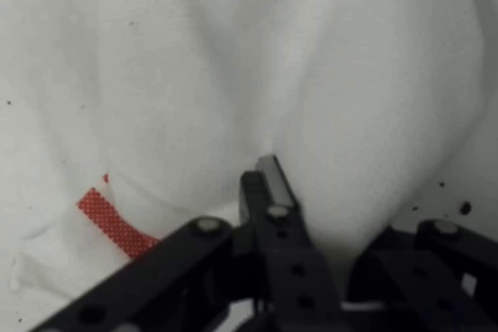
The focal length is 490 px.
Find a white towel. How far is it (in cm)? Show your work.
Location: (288, 36)
Endpoints: (98, 85), (479, 85)
Apparent size = 479 - 98 = 381 px
Real size ≈ 12.7 cm
Depth = focal length × real size / apparent size = 490 × 12.7 / 381 = 16.3 cm
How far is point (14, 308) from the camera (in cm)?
22.8
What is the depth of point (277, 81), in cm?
15.7
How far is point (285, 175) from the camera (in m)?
0.15
